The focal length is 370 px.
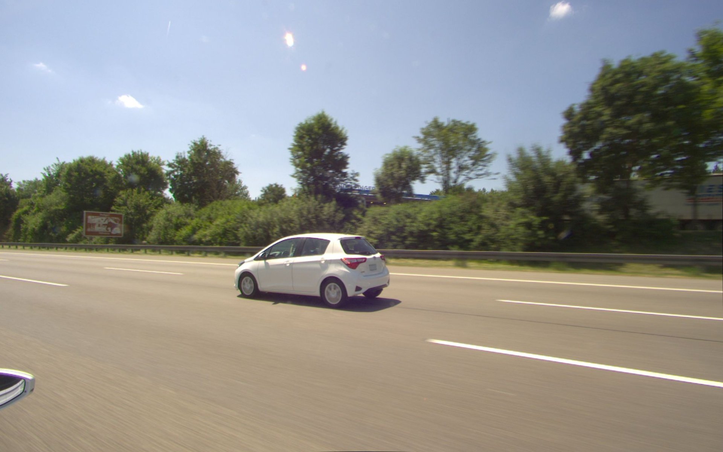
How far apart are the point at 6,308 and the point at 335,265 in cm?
686

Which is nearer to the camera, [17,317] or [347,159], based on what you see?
[17,317]

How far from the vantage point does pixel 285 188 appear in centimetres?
3640

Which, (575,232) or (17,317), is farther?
(575,232)

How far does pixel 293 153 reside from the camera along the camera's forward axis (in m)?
31.4

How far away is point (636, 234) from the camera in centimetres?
1953

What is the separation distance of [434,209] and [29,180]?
84936mm

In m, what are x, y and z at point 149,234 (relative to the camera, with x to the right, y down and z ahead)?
(-22.17, 0.13, 38.54)

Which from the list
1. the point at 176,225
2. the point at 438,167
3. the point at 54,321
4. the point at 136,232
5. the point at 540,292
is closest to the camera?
the point at 54,321

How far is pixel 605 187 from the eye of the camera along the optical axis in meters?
20.5

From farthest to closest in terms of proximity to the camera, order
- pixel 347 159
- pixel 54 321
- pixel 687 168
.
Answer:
pixel 347 159 > pixel 687 168 > pixel 54 321

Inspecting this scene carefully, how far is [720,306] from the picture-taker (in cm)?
760

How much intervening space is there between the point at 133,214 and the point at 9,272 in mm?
29098

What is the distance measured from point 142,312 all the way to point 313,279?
334 cm

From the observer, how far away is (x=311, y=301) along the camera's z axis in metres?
8.25

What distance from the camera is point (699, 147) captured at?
19878mm

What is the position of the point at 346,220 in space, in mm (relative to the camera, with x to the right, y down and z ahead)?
(-1204, -886, 28114)

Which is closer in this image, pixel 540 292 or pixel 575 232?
pixel 540 292

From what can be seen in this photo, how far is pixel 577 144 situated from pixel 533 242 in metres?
6.88

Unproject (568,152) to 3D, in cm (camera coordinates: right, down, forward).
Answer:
(1231, -459, 2199)

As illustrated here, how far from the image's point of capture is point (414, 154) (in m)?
26.7

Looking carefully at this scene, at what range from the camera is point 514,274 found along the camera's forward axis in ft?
44.5

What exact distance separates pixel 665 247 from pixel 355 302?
1858cm
